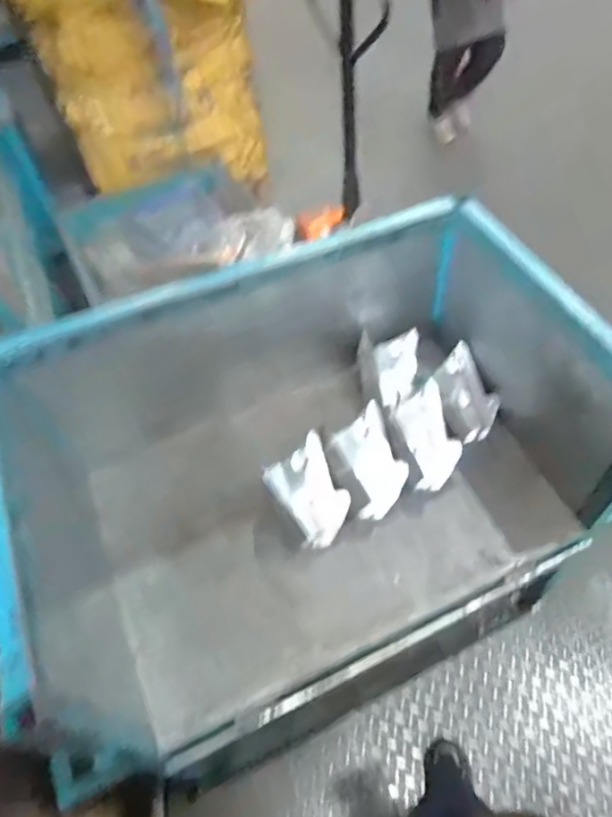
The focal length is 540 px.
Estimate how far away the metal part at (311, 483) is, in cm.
111.8
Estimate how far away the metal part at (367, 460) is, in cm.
114.8
